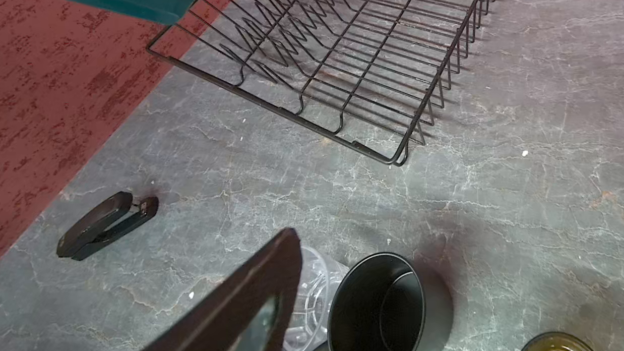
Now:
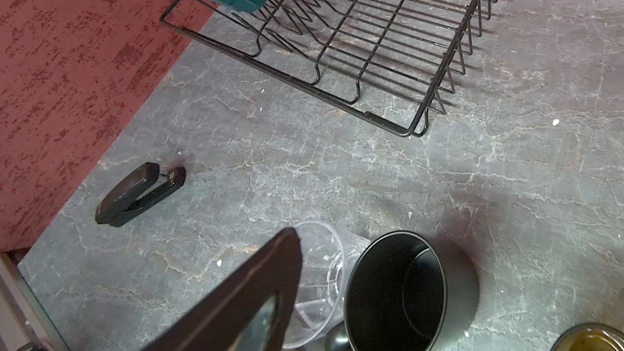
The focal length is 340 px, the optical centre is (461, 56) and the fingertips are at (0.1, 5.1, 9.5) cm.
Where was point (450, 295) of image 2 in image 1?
[427, 315]
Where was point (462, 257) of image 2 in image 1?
[438, 281]
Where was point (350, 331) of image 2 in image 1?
[333, 350]
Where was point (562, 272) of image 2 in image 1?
[529, 292]
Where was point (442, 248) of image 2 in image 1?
[421, 271]
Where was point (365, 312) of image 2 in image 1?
[347, 334]
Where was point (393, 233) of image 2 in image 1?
[377, 255]
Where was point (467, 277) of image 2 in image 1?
[443, 299]
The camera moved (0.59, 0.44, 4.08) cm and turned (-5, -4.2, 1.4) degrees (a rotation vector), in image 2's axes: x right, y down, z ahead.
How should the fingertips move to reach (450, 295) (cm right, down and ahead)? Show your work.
In image 1: (427, 315)
Lens distortion: small, but non-square pixels can throw off triangulation
Depth: about 24.3 cm
Right of the camera: about -0.8 cm
Down from the camera: about 16.0 cm
Offset = (right, down, depth) - fingertips = (-0.8, 16.0, 24.3) - (0.1, 5.1, 9.5) = (-0.9, 10.9, 14.8) cm
Is that point where the fingertips would close? no
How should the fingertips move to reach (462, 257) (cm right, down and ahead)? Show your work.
In image 1: (438, 281)
Lens distortion: small, but non-square pixels can throw off triangulation
Depth: about 30.9 cm
Right of the camera: about 0.1 cm
Down from the camera: about 17.2 cm
Offset = (right, down, depth) - fingertips = (0.1, 17.2, 30.9) - (0.1, 5.1, 9.5) = (0.0, 12.1, 21.4) cm
Is that point where the fingertips would close? no
